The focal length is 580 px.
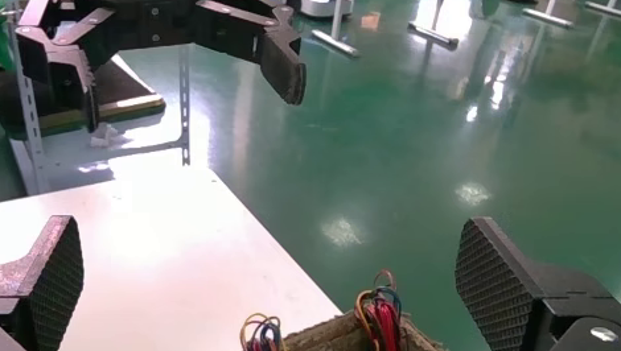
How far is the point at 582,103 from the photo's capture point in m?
3.35

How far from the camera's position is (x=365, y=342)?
0.48 metres

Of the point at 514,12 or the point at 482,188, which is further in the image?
the point at 514,12

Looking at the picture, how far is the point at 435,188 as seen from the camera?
2457 millimetres

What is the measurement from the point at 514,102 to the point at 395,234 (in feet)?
4.92

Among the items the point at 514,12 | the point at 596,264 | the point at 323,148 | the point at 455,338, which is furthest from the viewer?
the point at 514,12

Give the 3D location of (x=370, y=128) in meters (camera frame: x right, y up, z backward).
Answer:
(0.278, 0.226, -2.879)

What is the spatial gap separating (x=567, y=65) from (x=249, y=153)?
7.648ft

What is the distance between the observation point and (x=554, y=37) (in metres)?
4.32

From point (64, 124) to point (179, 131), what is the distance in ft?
1.22

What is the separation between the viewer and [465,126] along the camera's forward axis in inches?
117.48

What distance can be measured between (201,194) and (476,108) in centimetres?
240.9

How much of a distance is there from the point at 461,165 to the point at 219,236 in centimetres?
189.3

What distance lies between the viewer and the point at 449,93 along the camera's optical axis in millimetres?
3310

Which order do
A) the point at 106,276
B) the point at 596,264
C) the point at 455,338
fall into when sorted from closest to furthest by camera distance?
1. the point at 106,276
2. the point at 455,338
3. the point at 596,264

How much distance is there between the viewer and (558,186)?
2.58 m

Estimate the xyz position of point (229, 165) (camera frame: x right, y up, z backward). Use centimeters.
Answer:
(-35.4, 4.2, -245.2)

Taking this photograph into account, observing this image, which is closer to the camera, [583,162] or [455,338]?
[455,338]

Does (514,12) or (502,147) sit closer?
(502,147)

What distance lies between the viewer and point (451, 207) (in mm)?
2352

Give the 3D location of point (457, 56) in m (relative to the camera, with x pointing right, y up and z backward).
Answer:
(0.914, 0.756, -3.847)

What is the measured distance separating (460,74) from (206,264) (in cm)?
297.8

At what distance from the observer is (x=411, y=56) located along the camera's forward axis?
12.432 ft
